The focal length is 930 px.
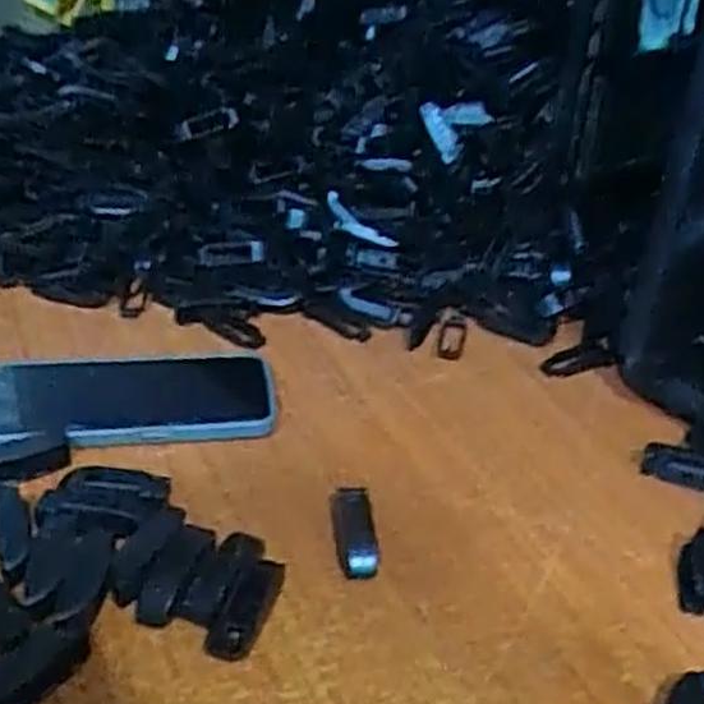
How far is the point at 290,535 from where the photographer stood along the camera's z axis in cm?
46.3

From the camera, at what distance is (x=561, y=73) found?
777 mm

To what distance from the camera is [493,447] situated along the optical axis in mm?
542

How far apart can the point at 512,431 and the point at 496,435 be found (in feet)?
0.038

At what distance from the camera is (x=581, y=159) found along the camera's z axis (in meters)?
0.793

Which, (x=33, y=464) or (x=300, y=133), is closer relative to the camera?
(x=33, y=464)

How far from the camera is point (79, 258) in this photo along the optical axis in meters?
0.665

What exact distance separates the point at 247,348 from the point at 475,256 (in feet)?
0.665

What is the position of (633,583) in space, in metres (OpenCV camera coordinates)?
(0.139, 0.115, 0.457)

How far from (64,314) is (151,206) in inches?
4.51

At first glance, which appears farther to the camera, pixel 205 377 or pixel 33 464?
pixel 205 377

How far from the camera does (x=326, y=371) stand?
0.609m

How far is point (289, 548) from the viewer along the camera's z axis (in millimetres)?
457

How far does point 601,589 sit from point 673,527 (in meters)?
0.074

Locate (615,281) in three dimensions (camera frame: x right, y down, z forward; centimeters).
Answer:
(19.2, -5.1, 67.5)

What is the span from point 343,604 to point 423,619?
3.7 centimetres

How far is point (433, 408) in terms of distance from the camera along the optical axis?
57.6 centimetres

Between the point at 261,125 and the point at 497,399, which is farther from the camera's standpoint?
the point at 261,125

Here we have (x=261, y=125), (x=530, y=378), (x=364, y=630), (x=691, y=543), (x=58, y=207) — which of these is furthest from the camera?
(x=261, y=125)

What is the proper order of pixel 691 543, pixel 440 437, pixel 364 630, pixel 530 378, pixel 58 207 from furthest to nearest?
pixel 58 207 > pixel 530 378 > pixel 440 437 > pixel 691 543 > pixel 364 630

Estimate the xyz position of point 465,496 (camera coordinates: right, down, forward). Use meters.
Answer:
(0.062, 0.078, 0.504)

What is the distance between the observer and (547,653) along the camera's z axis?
1.356ft

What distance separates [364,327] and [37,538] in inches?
11.04
